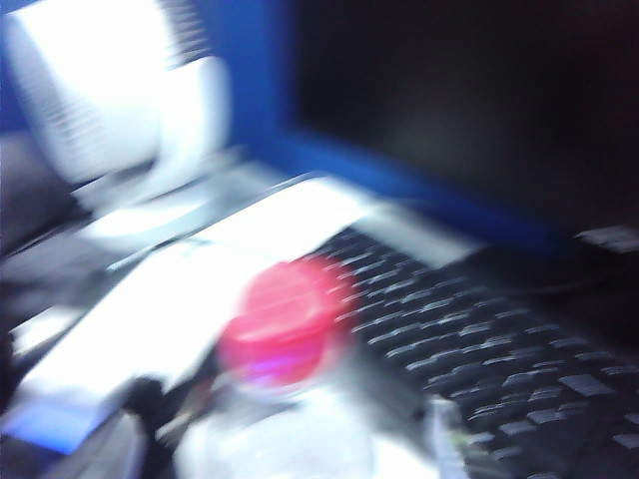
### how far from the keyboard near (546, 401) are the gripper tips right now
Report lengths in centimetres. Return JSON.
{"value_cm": 27.6}

